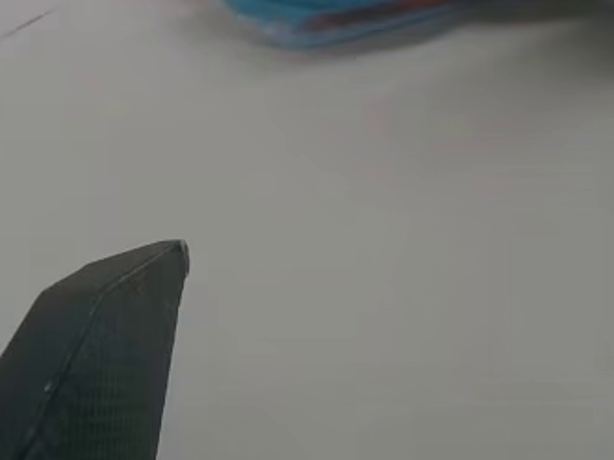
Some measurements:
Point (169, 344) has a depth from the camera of 0.098 meters.
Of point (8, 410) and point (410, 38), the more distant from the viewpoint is point (410, 38).
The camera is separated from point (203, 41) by 0.342 meters.
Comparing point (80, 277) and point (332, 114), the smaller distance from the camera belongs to point (80, 277).
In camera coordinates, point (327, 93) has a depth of 0.299 meters.
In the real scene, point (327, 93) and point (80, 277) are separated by 0.227 meters, point to point.
